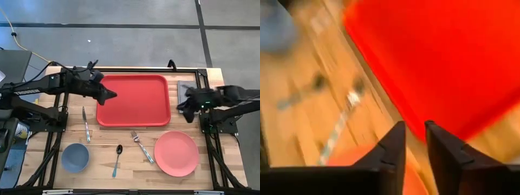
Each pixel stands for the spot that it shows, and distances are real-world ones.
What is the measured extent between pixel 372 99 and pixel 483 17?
0.906 ft

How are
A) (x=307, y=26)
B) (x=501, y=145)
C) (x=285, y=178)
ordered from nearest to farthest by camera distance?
1. (x=285, y=178)
2. (x=501, y=145)
3. (x=307, y=26)

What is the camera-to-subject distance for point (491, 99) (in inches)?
11.31

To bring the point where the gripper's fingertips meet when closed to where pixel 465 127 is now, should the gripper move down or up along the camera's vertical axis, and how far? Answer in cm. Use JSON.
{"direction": "down", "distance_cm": 3.1}

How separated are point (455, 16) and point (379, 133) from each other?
0.950 ft

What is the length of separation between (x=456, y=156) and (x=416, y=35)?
35.9 centimetres

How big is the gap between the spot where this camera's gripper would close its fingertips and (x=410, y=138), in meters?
0.226

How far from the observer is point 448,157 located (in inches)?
2.61

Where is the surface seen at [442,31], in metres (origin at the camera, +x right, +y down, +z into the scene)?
(0.110, -0.139, 0.362)

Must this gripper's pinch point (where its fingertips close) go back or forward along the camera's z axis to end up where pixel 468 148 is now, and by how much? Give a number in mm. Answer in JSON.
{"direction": "back", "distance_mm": 40}

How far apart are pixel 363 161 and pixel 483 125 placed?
26.9cm

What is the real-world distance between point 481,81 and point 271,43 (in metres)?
0.541

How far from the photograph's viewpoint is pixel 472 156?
62mm

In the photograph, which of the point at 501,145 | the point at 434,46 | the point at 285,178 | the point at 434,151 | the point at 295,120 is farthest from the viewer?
the point at 295,120

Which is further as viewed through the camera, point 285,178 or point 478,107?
point 478,107

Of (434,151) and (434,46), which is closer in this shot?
(434,151)

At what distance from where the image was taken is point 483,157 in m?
0.061

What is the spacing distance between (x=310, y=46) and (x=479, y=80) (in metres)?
0.450

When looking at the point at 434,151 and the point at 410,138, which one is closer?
the point at 434,151

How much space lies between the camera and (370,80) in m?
0.398

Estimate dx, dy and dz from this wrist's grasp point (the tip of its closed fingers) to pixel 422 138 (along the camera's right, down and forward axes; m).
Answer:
(0.041, 0.054, 0.206)

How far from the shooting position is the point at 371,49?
420 millimetres

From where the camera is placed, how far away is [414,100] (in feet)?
1.118

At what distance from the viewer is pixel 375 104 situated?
37.6cm

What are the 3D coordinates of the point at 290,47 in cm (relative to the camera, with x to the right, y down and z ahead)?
(-29.7, -14.8, 54.2)

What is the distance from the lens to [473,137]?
0.902 ft

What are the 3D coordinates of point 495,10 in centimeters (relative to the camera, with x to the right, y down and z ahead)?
(20.6, -17.0, 33.0)
